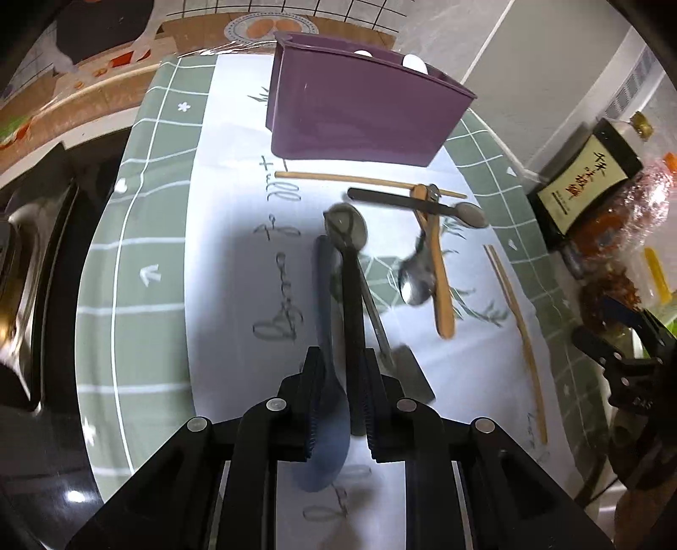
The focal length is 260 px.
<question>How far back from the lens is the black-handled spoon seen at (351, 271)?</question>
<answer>7 inches.</answer>
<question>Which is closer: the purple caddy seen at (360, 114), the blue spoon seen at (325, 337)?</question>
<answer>The blue spoon.</answer>
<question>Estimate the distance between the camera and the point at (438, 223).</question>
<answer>9 inches.</answer>
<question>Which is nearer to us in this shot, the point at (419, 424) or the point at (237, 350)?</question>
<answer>The point at (419, 424).</answer>
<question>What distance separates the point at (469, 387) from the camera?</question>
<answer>6 inches.</answer>
